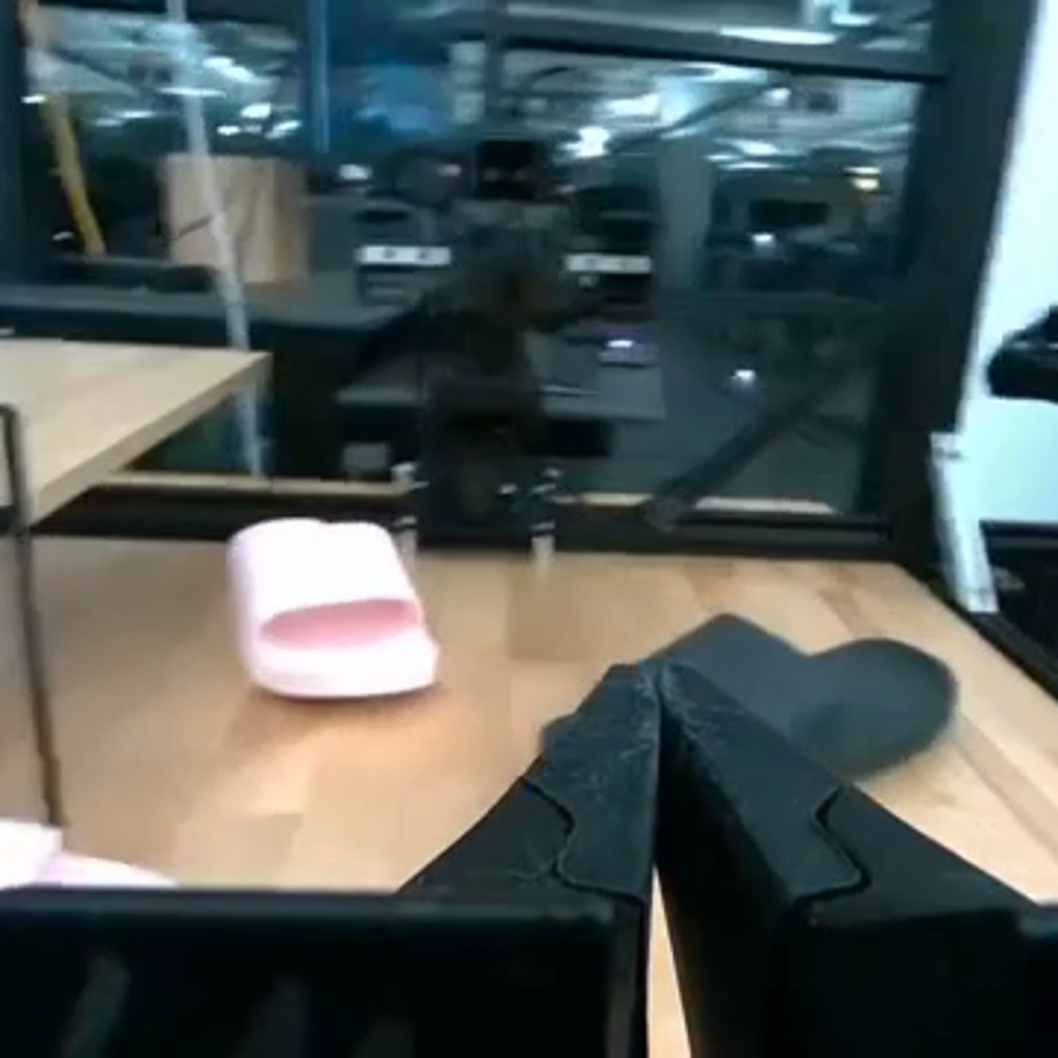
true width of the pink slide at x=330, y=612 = 3.9 inches
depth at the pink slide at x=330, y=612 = 20.6 inches
